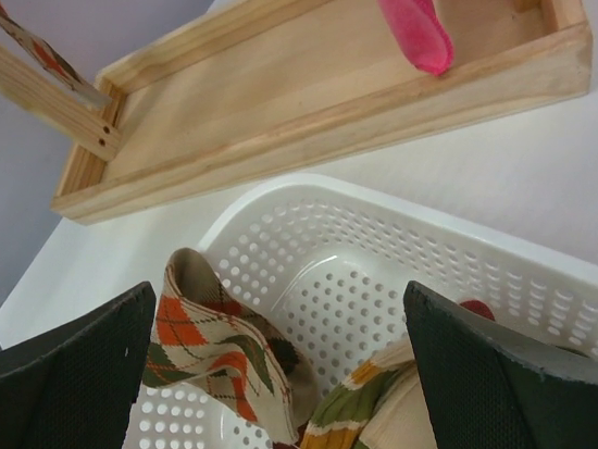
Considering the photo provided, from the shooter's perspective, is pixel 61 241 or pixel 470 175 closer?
pixel 470 175

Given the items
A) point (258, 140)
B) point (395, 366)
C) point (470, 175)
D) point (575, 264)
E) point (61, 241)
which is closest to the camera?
point (575, 264)

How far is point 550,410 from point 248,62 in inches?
20.46

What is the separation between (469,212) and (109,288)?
38.8 cm

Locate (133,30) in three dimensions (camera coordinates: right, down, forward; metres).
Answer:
(-0.259, -0.302, 0.657)

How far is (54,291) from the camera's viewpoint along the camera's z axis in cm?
52.9

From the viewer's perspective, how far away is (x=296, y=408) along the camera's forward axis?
0.874 feet

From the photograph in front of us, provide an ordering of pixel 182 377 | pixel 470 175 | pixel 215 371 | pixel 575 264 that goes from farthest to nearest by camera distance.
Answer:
pixel 470 175
pixel 215 371
pixel 182 377
pixel 575 264

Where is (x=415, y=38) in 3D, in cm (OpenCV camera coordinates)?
(8.1, -12.9, 29.9)

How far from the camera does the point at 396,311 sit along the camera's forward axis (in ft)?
0.987

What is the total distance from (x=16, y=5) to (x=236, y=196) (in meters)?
0.415

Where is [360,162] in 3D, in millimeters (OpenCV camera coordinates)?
(54, -55, 380)

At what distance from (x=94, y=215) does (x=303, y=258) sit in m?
0.322

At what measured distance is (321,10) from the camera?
1.627 ft

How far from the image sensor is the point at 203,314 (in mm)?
249

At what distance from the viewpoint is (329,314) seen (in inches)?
12.78

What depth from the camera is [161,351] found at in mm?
263

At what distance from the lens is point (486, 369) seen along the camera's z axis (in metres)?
0.090

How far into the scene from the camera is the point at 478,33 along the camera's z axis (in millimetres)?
369

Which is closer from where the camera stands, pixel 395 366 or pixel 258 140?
pixel 395 366

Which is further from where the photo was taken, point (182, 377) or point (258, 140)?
point (258, 140)

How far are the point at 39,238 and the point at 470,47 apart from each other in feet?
2.117

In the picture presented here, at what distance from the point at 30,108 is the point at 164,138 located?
158 millimetres
